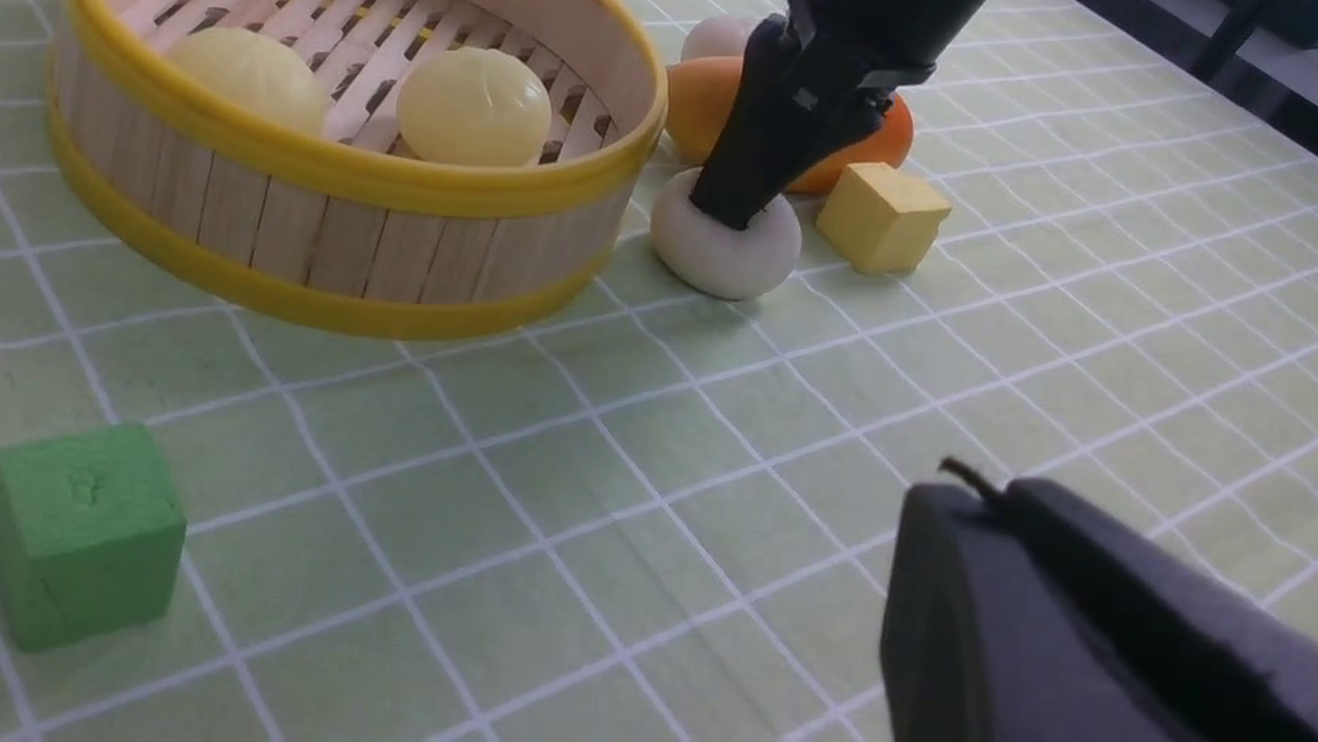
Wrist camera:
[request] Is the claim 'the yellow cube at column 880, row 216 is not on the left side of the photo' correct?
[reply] Yes.
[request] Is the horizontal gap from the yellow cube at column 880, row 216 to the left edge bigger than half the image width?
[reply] Yes.
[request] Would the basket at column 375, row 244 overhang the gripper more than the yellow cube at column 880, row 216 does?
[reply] Yes.
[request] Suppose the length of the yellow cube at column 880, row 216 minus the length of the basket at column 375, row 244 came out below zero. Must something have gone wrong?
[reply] No.
